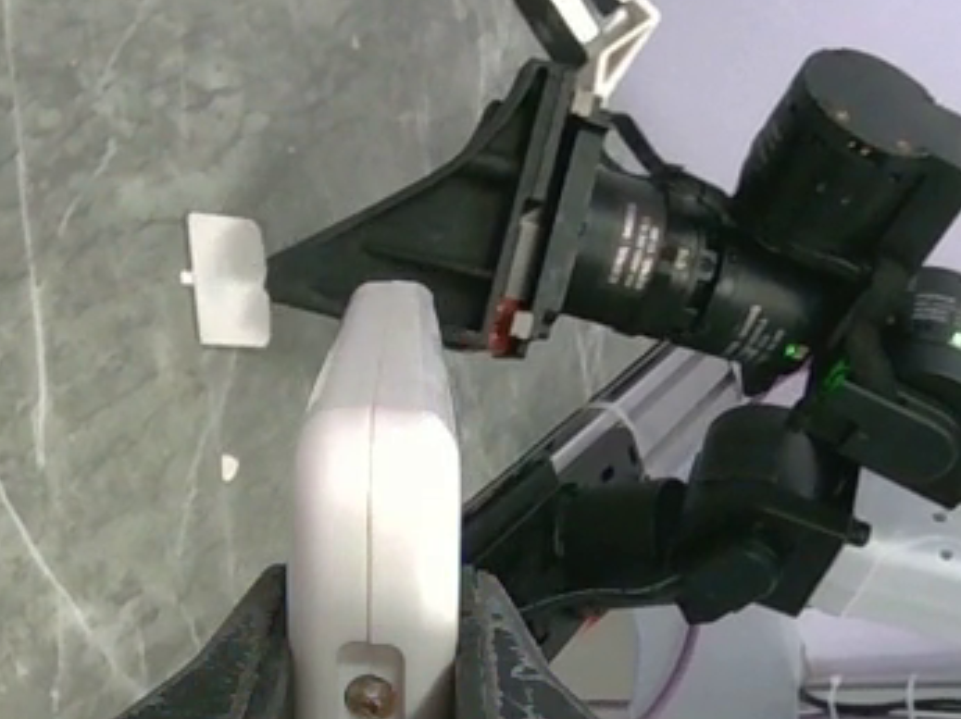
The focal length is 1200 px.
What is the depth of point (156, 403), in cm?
41.3
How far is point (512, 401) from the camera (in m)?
0.60
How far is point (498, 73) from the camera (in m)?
0.64
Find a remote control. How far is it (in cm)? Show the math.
Pixel: (379, 584)
Endpoints: (287, 599), (456, 599)
Span in the image = 456 - 287 = 169 px
Actual span ≈ 1.6 cm
Depth = focal length × actual span / span in the image = 1200 × 1.6 / 169 = 11.4 cm
